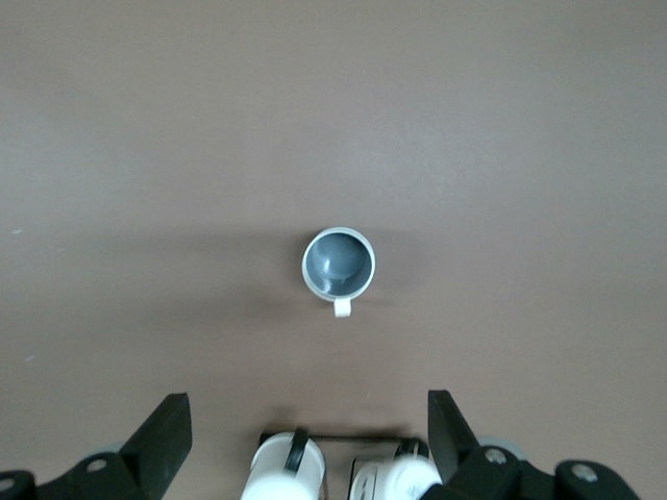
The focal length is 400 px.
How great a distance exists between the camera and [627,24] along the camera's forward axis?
1.636 ft

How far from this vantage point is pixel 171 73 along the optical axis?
516 mm

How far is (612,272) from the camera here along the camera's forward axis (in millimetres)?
547

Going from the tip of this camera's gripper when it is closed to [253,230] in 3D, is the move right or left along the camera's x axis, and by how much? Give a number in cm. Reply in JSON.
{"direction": "left", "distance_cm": 10.1}

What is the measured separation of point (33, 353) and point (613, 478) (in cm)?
70.5

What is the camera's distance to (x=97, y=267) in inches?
21.94

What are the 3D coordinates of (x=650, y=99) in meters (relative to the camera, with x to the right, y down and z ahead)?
(0.403, -0.195, 0.512)

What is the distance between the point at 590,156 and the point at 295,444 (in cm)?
52.5

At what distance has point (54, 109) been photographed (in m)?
0.525

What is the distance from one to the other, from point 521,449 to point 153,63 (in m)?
0.742

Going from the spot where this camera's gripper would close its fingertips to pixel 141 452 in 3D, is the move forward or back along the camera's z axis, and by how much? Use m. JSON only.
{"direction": "back", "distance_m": 0.050}

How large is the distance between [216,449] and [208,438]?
0.83 inches

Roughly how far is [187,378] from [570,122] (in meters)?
0.631

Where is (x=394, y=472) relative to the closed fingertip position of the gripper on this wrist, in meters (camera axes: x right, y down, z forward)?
(0.078, 0.193, 0.295)

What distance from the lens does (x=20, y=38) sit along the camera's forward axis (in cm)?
51.2

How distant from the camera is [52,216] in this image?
547 mm

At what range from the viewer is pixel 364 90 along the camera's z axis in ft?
1.693

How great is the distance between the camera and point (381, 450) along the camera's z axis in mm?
593

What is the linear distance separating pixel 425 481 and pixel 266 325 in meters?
0.279

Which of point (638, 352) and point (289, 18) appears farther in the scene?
point (638, 352)

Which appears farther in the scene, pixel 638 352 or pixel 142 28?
pixel 638 352

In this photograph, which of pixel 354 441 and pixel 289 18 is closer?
pixel 289 18

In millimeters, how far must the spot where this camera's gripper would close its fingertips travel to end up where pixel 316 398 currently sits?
447

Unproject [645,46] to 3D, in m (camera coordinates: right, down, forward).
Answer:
(0.388, -0.258, 0.502)

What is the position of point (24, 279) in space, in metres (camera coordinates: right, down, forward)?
(-0.438, 0.039, 0.562)
